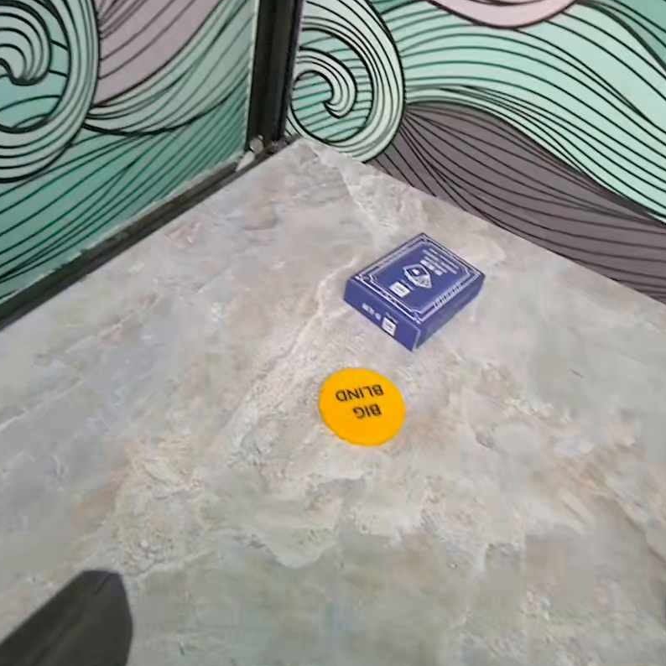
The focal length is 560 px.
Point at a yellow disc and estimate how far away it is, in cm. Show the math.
Position in the image: (364, 405)
Endpoints: (320, 391), (403, 422)
Size in pixels = sqrt((403 - 320)**2 + (422 - 391)**2) = 89 px
Real size ~ 4.9 cm
Distance = focal length * real size / size in pixels = 560 * 4.9 / 89 = 30.8 cm
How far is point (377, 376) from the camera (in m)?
0.34
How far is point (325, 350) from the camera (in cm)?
34.4
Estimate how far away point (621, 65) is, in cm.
45.5
